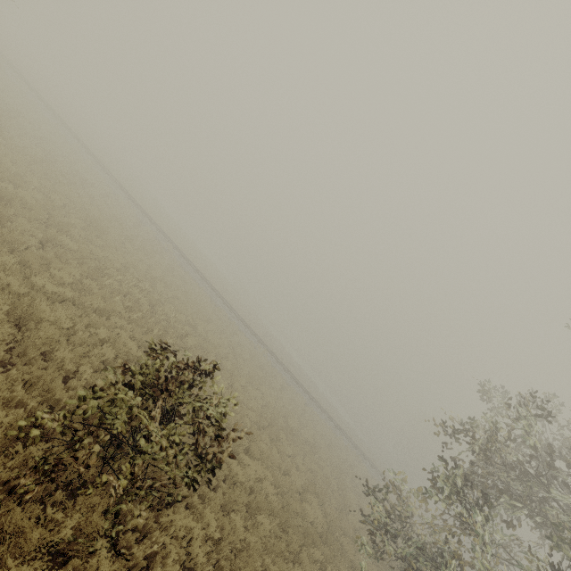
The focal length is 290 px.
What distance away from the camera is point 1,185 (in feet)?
33.2

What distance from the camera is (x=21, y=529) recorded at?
3869 mm

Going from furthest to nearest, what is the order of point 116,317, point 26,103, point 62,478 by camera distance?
1. point 26,103
2. point 116,317
3. point 62,478

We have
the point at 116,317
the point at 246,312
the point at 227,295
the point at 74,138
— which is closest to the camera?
the point at 116,317

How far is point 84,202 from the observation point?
678 inches

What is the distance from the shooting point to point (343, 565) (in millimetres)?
10688

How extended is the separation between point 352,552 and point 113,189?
31.3 m

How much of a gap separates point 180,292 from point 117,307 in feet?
32.4

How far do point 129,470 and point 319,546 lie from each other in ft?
29.6

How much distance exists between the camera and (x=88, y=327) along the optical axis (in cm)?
884

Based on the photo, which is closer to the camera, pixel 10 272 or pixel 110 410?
pixel 110 410

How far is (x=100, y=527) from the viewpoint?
186 inches

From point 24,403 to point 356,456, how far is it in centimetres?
3156

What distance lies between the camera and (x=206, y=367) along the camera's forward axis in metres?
5.31

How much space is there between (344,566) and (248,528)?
5734 mm

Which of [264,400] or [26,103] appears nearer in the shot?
[264,400]

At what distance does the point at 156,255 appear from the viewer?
73.1ft

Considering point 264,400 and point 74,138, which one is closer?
point 264,400

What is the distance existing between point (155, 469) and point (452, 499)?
27.6ft

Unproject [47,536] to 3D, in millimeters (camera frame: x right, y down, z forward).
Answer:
(-3484, 3680, 4184)

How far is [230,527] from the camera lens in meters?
7.29

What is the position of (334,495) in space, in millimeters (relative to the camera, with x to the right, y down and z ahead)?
(2661, 11499, 15625)

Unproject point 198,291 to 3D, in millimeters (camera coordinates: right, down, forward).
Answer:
(-7670, 511, 25172)
